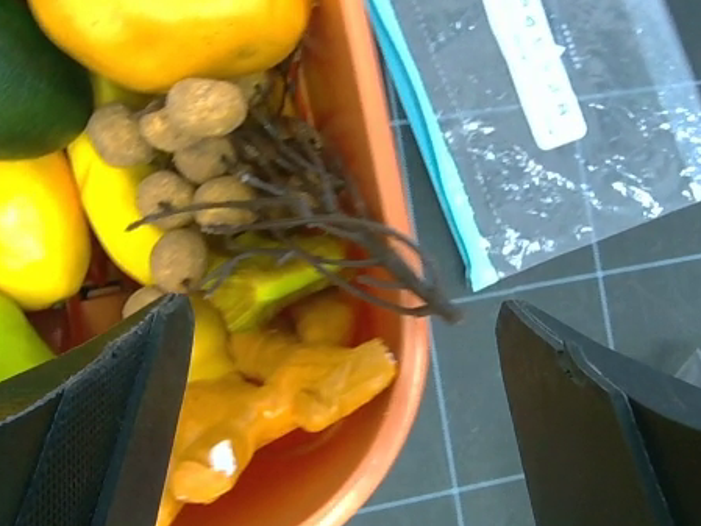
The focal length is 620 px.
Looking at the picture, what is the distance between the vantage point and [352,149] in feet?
0.669

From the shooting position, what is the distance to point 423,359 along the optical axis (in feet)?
0.609

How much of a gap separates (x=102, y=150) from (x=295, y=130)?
0.075m

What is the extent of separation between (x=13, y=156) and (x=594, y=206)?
1.001ft

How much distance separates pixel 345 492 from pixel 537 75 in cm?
27.8

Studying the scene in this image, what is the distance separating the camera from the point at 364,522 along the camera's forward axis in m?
0.352

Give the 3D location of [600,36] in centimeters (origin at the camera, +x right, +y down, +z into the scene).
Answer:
(15.3, -13.8, 36.5)

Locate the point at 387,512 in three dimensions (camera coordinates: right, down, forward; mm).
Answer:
(21, 142, 354)

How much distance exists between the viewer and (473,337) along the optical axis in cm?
35.8

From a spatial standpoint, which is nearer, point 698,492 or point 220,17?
point 698,492

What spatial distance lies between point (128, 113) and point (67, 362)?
148 millimetres

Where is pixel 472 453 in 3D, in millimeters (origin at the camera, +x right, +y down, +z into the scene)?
(71, 110, 359)

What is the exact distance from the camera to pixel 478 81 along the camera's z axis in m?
0.356

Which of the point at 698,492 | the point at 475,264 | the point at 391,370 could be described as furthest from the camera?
the point at 475,264

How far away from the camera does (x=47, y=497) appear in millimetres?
80

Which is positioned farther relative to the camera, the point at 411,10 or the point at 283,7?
the point at 411,10

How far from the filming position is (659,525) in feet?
0.241

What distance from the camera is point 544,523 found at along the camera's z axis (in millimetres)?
116

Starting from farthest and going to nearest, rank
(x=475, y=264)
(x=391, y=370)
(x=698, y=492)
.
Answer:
(x=475, y=264)
(x=391, y=370)
(x=698, y=492)

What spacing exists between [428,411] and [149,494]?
253mm

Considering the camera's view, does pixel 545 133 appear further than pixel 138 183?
Yes

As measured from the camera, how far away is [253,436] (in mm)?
191
